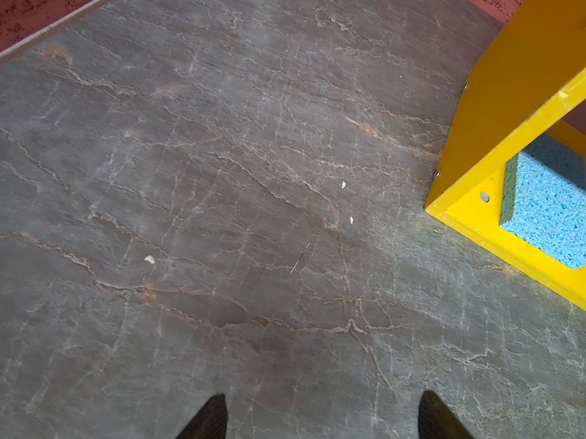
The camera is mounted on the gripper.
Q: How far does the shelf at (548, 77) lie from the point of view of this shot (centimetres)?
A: 15.5 centimetres
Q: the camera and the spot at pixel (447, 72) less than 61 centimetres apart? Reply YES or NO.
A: YES
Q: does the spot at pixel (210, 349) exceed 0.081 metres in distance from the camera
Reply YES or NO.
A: YES
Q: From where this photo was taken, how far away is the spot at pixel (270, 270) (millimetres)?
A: 201 millimetres
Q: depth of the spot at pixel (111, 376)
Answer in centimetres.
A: 16.3 centimetres
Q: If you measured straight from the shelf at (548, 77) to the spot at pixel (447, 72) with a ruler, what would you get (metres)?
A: 0.199 metres
